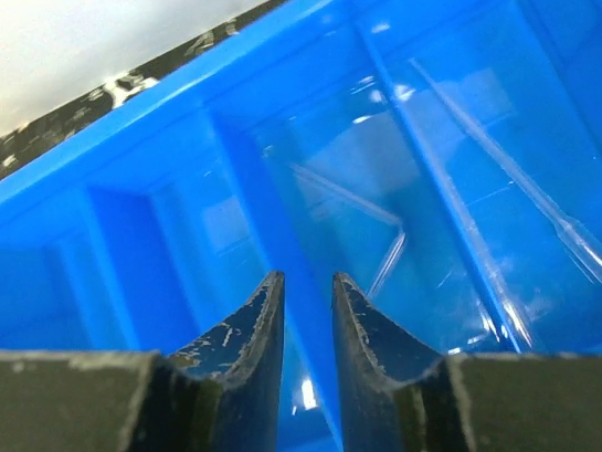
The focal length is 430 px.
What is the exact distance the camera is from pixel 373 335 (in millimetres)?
89

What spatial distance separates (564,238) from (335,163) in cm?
12.5

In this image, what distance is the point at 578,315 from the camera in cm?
20.6

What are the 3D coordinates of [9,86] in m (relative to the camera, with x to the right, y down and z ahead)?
(-0.187, -0.089, 0.282)

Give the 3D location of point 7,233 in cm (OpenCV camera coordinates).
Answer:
(-16.7, 0.4, 24.9)

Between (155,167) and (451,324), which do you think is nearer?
(451,324)

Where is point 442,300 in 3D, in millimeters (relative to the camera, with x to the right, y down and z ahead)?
(75, 39, 227)

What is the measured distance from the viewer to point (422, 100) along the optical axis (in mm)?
234

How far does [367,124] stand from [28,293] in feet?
0.75

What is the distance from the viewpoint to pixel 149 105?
19.2 centimetres

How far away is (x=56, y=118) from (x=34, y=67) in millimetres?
54

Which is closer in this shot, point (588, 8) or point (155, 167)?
point (588, 8)

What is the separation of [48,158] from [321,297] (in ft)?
0.51

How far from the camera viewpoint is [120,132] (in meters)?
0.20

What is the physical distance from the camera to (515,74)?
22.1cm

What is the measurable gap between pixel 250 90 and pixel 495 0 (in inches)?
5.28

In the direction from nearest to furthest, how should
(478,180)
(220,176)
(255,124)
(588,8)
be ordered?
(588,8) < (478,180) < (255,124) < (220,176)

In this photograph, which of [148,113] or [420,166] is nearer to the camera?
[148,113]

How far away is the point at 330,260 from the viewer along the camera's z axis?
0.25 m

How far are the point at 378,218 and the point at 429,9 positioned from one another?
10.7 centimetres

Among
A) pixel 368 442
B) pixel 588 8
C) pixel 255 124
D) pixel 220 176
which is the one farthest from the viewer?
pixel 220 176

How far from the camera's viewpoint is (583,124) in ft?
0.69

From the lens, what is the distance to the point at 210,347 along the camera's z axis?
0.09m
